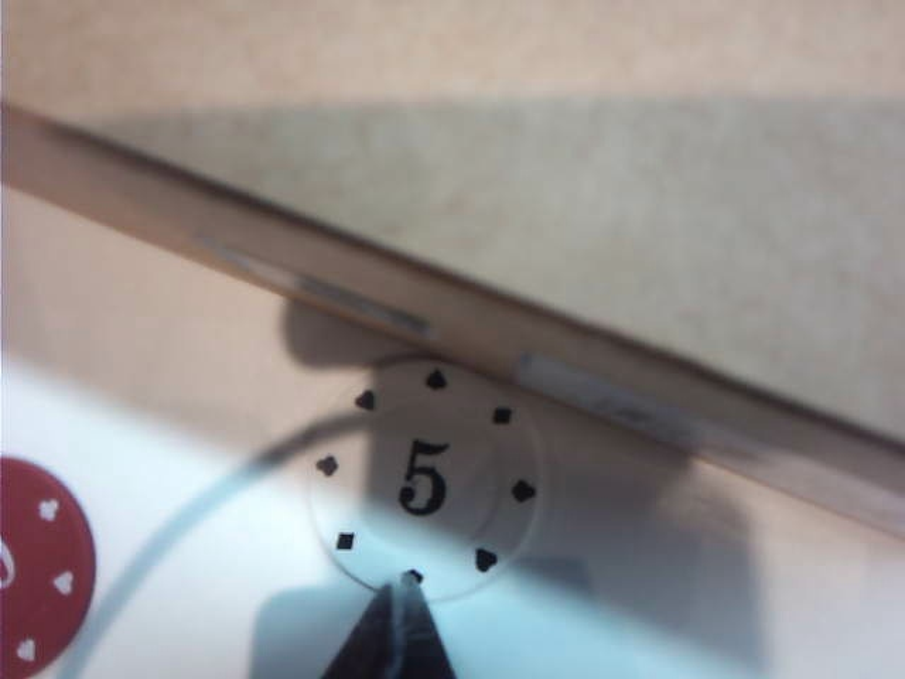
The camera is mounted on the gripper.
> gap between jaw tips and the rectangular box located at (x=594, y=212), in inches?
Estimated at 2.9in.
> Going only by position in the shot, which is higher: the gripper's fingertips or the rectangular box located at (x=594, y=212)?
The rectangular box located at (x=594, y=212) is higher in the shot.
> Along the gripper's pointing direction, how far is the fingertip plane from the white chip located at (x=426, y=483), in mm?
15mm along the approach axis.
